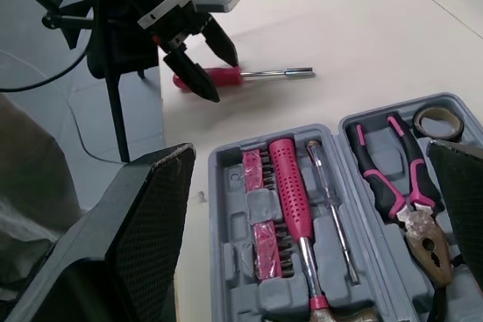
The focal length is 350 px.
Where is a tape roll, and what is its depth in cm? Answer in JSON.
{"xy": [429, 112], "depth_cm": 32.9}
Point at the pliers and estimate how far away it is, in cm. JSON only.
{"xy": [425, 237], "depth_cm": 24.8}
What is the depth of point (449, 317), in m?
0.22
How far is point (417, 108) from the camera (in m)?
0.33
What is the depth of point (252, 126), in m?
0.38
